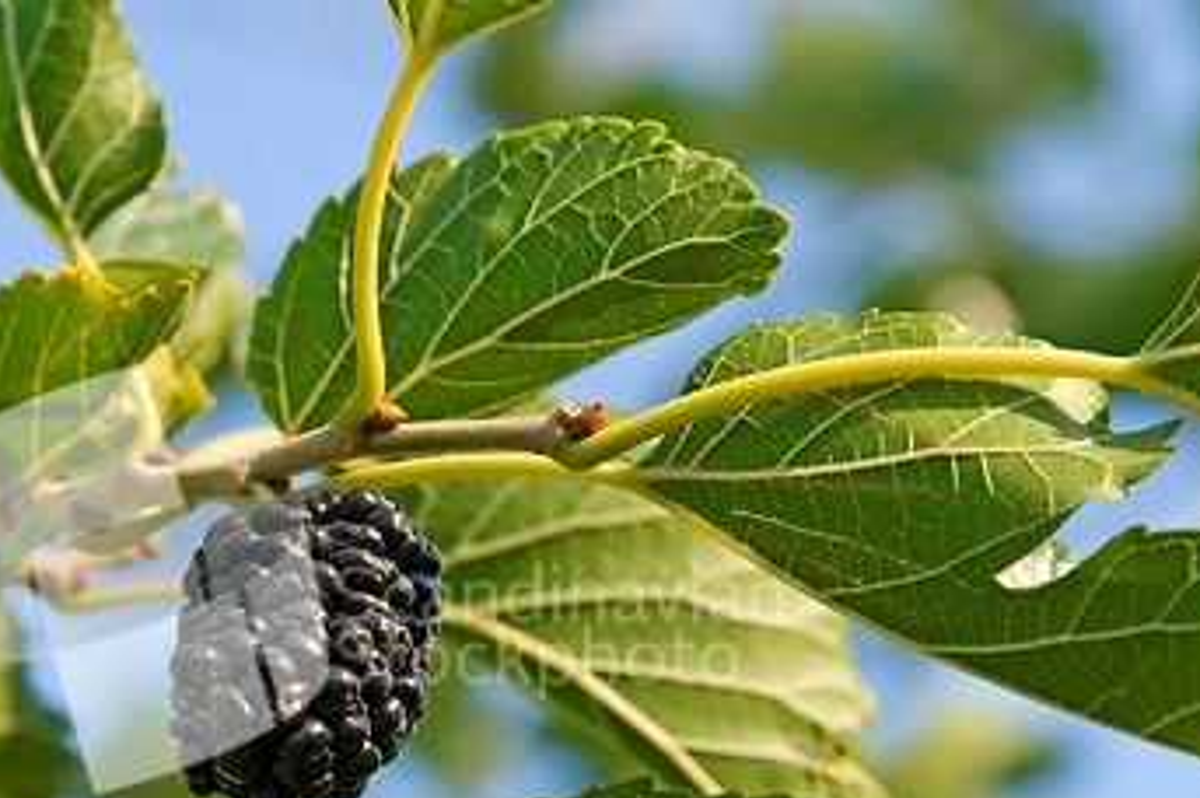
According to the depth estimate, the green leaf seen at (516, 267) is 6 inches from the camera.
